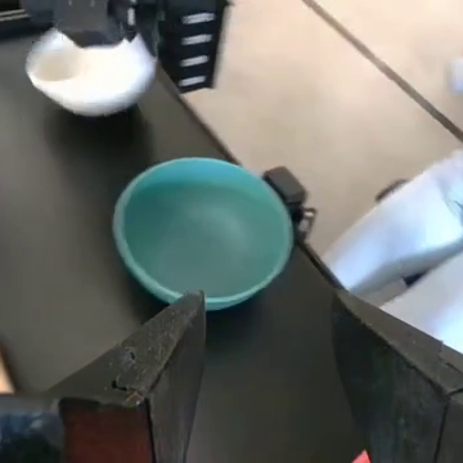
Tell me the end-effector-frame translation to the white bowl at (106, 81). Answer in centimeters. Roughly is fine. left 14; up 6; forward 37
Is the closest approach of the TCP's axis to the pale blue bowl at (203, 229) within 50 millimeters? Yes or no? No.
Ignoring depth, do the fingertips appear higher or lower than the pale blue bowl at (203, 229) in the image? Lower.
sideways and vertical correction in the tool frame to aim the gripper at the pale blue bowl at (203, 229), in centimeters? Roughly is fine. left 4; down 8
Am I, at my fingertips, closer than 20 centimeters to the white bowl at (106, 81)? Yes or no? No.
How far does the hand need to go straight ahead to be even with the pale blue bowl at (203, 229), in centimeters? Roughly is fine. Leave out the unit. 30
